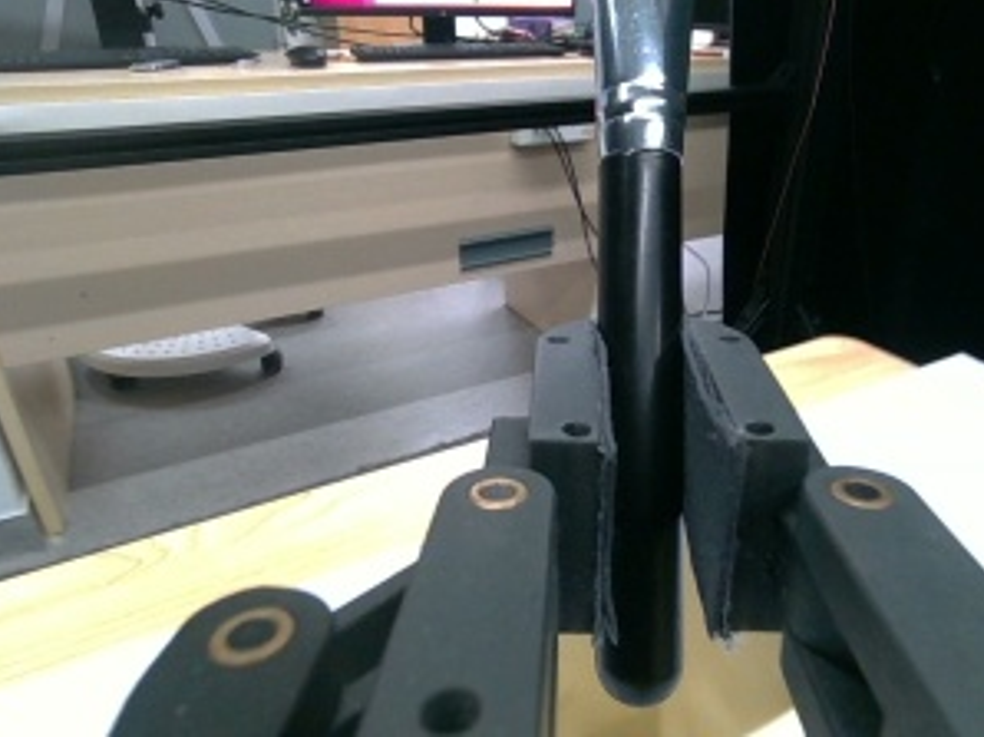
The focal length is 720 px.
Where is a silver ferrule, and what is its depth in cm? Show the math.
Position in the image: (648, 104)
Edges: (596, 49), (688, 49)
Apparent size = 688 - 596 = 92 px
Real size ≈ 1.4 cm
Distance from the camera = focal length · real size / apparent size = 720 · 1.4 / 92 = 11.0 cm
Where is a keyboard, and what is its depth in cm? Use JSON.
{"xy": [203, 54], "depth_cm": 129.8}
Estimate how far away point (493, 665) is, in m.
0.05
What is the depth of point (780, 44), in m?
1.20
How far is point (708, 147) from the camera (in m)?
1.55
